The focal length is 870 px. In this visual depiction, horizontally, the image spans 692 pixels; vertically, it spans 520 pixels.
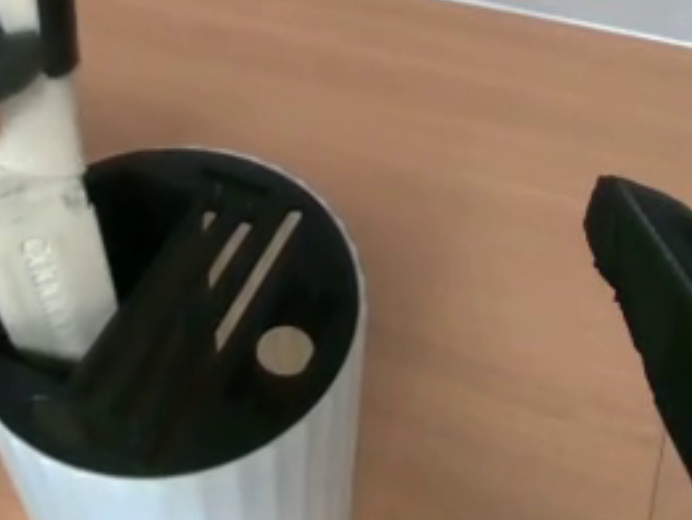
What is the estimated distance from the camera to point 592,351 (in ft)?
1.780

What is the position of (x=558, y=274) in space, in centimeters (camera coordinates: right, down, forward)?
(13.1, 0.9, 57.7)

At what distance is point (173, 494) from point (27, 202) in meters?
0.110

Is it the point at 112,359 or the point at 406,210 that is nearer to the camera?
the point at 112,359

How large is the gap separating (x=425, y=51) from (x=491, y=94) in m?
0.064

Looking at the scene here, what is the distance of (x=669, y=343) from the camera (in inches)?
4.46

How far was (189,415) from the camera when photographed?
0.976ft

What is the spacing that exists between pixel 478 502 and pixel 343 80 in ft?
1.159

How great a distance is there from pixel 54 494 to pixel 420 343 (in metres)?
0.284

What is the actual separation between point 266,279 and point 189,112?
381 mm

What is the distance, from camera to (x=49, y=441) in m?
0.286

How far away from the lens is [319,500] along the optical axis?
355 millimetres

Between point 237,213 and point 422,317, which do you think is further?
point 422,317

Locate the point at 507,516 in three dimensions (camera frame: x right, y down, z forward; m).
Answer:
(0.081, 0.133, 0.474)

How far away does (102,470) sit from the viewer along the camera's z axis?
0.287m

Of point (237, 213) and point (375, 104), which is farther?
point (375, 104)

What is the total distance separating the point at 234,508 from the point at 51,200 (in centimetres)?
12.7

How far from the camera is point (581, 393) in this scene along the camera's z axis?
0.524 metres

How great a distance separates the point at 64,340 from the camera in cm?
30.1

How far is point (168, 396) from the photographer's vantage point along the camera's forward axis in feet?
0.965

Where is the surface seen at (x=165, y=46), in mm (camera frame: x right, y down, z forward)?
(-151, -178, 701)
